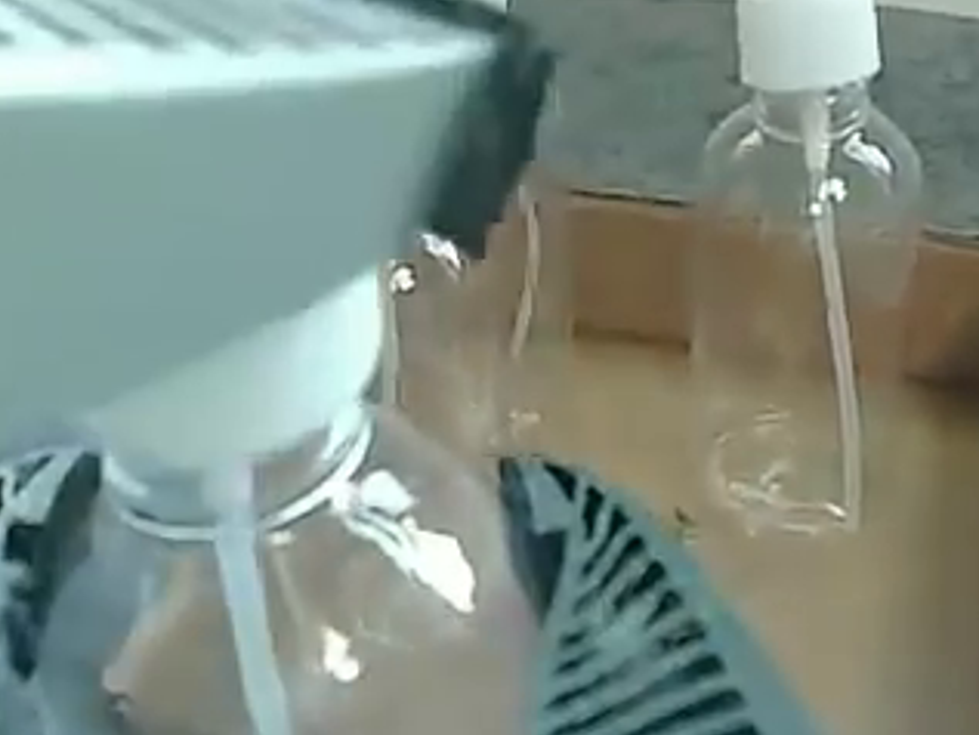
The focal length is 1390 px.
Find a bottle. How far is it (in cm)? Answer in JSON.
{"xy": [807, 226], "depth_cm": 24.9}
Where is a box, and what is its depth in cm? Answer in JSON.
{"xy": [931, 634], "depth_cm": 26.9}
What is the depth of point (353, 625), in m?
0.115
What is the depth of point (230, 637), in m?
0.113
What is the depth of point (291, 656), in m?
0.114
